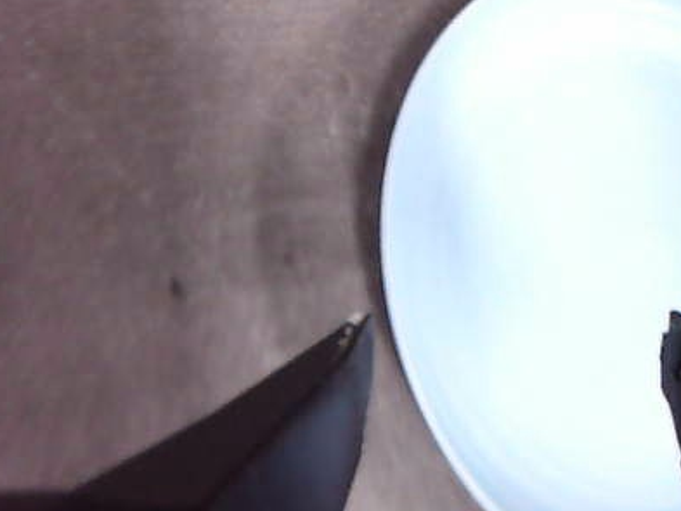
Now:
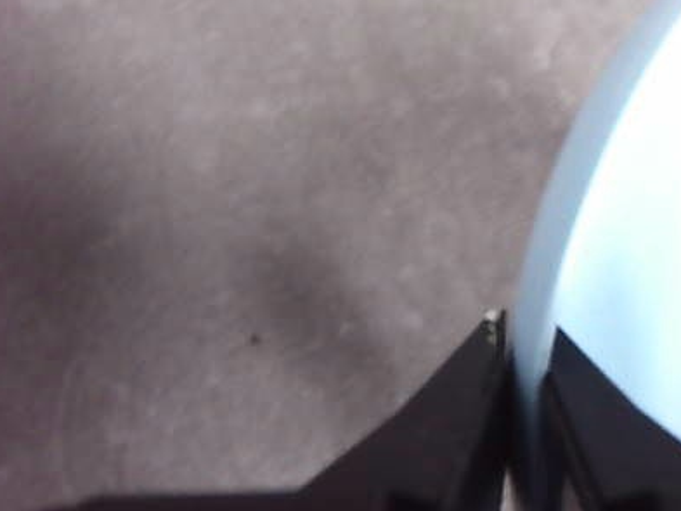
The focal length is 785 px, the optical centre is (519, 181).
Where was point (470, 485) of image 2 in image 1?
on the gripper
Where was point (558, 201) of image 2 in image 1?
moved
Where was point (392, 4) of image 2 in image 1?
out of view
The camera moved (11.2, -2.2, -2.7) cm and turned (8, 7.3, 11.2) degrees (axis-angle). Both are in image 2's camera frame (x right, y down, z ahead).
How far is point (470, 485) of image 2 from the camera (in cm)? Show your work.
Same point in image 1: it moves with the camera, so can't triangulate
Estimated depth ≈ 8.8 cm
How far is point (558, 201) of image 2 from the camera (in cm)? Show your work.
Same point in image 1: it moved, so can't triangulate
Estimated depth ≈ 12.2 cm
